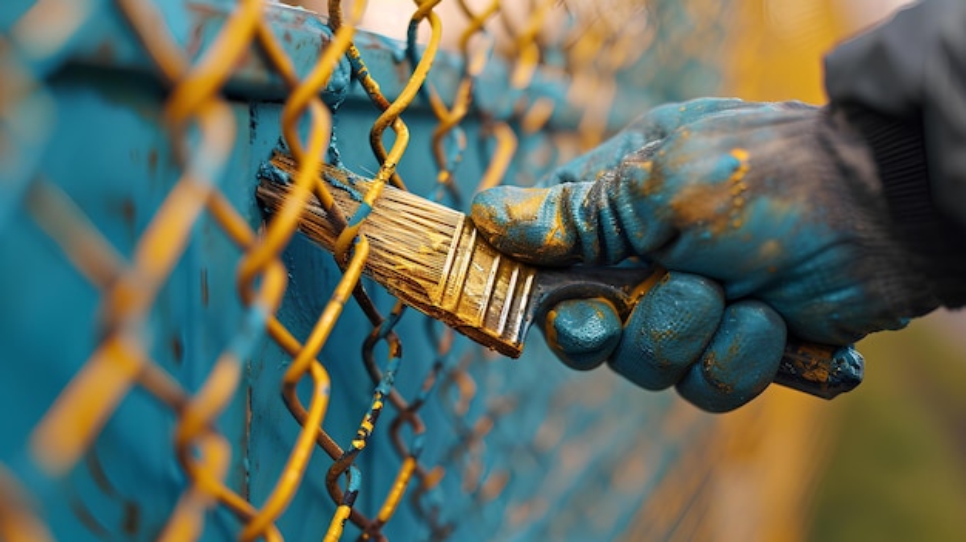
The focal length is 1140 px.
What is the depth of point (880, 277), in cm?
33.9
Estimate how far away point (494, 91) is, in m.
0.476
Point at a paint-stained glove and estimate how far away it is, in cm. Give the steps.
Location: (718, 243)
Edge pixels: (496, 243), (898, 247)
Apparent span = sqrt((898 - 496)**2 + (247 - 243)**2) = 402 px
Physical span ~ 12.1 cm
Distance from the camera = focal length * physical span / apparent span = 1140 * 12.1 / 402 = 34.3 cm
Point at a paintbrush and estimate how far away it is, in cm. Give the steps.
Location: (493, 278)
Edge pixels: (256, 195), (854, 385)
Apparent span = sqrt((854 - 256)**2 + (385 - 195)**2) = 627 px
Physical span ~ 19.5 cm
Distance from the camera = focal length * physical span / apparent span = 1140 * 19.5 / 627 = 35.5 cm
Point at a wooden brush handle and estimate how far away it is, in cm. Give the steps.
Location: (639, 280)
Edge pixels: (540, 271), (861, 379)
Apparent span = sqrt((861 - 540)**2 + (379 - 271)**2) = 339 px
Physical span ~ 10.8 cm
Distance from the camera = focal length * physical span / apparent span = 1140 * 10.8 / 339 = 36.3 cm
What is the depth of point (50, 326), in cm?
28.9
